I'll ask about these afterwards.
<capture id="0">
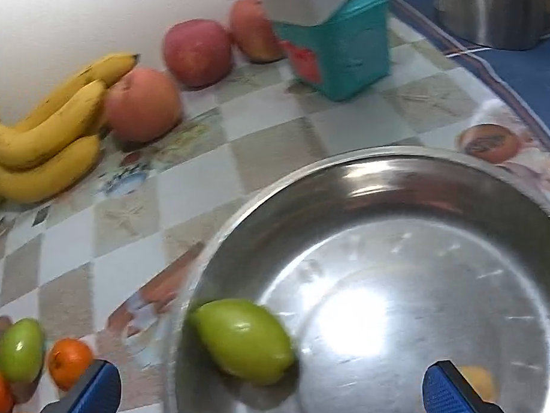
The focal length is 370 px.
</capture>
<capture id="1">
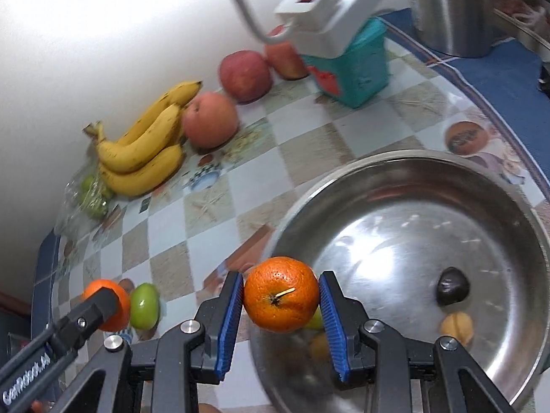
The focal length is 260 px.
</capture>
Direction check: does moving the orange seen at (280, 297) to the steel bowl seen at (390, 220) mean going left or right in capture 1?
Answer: right
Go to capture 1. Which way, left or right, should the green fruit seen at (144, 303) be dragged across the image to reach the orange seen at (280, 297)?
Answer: right
